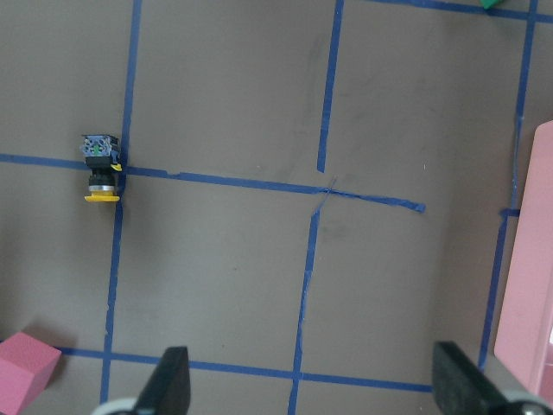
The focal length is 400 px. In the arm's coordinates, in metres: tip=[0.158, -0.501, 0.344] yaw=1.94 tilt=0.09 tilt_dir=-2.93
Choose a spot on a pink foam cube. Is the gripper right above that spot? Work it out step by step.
Pink foam cube: at (28, 360)
Going straight down, the gripper lands at: (286, 251)
Offset right in the image ~ -0.306 m
Offset up in the image ~ -0.117 m
Image right, in the arm's axes = (cos(yaw), sin(yaw)) = (cos(1.94), sin(1.94)) = (-0.361, 0.933)
Image up, in the arm's axes = (-sin(yaw), cos(yaw)) = (-0.933, -0.361)
Move = offset right * image right + offset up * image up = -0.306 * (-0.361, 0.933) + (-0.117) * (-0.933, -0.361) = (0.220, -0.243) m
Target = tip + move = (0.158, -0.501) + (0.220, -0.243) = (0.378, -0.744) m
Distance to move = sqrt(0.220**2 + (-0.243)**2) = 0.328 m
Lined up (within 0.02 m)? 0.328 >= 0.02, so no
